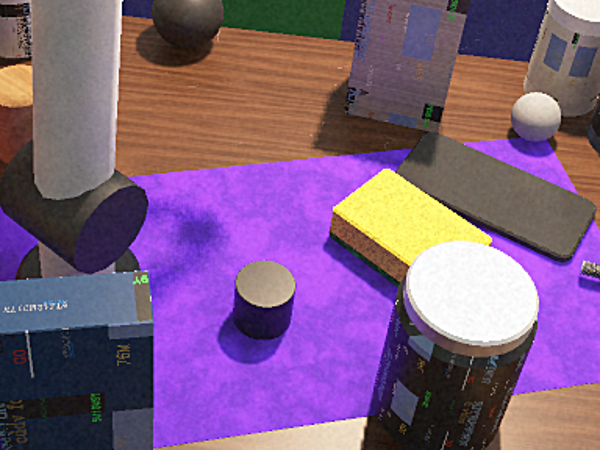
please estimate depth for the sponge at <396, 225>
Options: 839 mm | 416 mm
839 mm
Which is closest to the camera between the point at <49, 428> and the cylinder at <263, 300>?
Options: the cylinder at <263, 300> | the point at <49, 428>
the point at <49, 428>
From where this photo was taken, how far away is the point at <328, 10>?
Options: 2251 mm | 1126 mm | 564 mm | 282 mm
2251 mm
